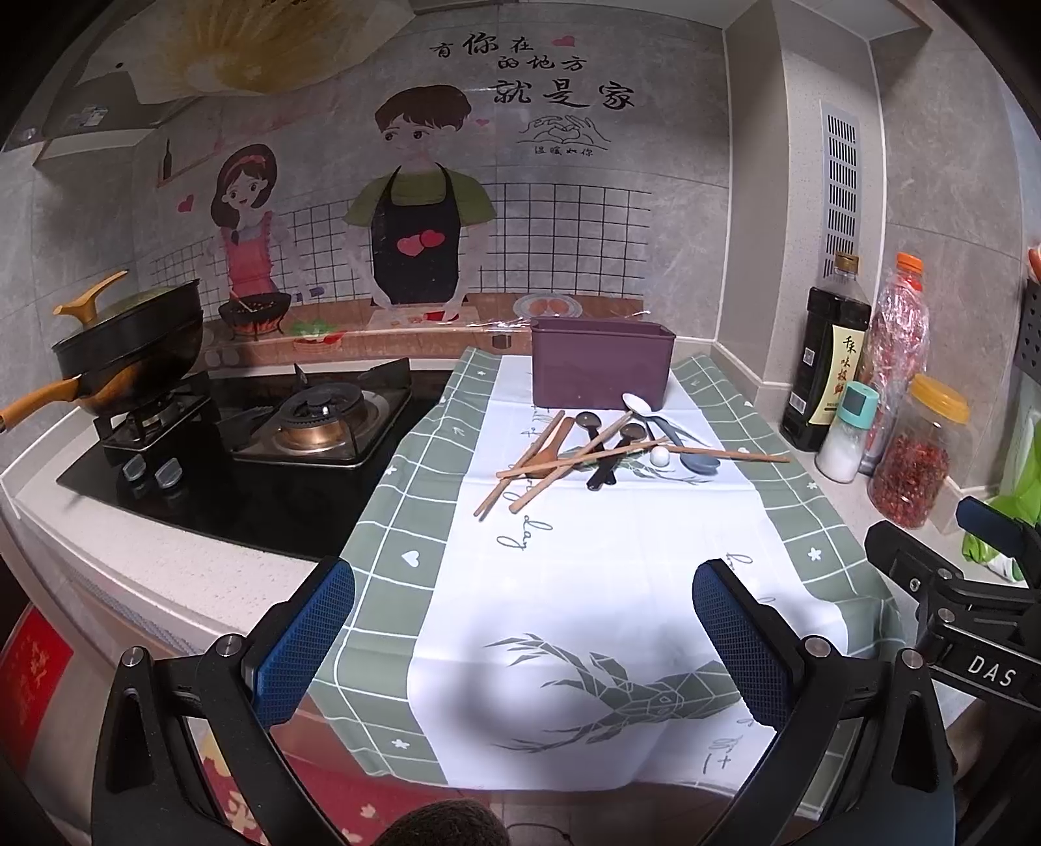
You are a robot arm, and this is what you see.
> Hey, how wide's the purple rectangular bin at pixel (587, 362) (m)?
0.179 m
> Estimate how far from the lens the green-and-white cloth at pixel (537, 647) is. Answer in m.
0.224 m
